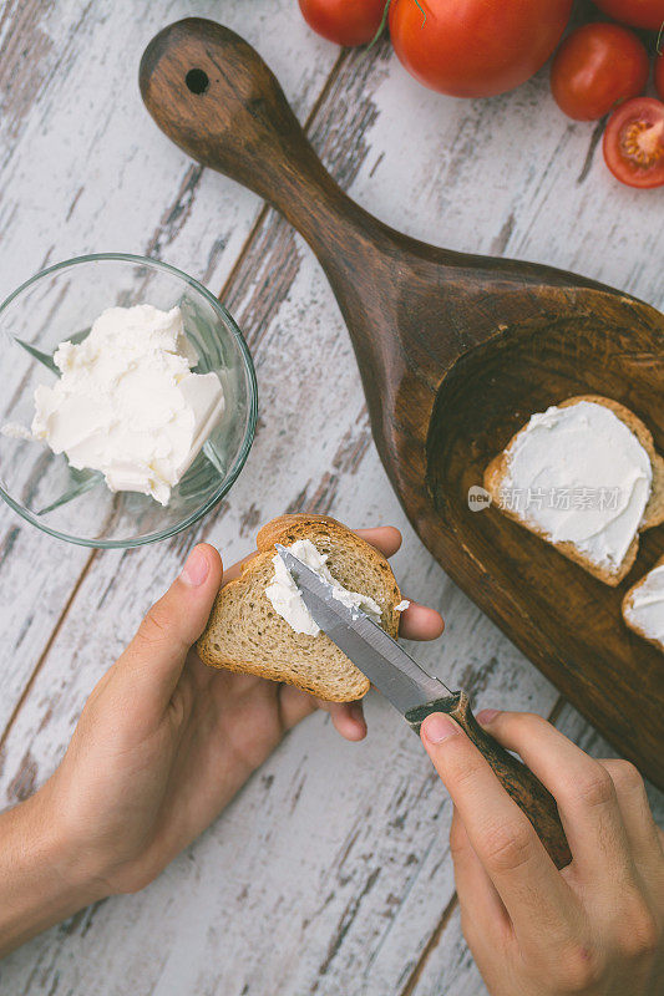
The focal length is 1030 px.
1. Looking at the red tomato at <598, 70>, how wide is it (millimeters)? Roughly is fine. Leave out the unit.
44
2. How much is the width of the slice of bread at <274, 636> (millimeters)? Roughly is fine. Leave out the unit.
74
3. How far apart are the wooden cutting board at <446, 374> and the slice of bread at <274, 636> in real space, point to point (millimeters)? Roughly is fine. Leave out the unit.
128
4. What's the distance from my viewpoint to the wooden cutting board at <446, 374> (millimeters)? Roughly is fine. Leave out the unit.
423
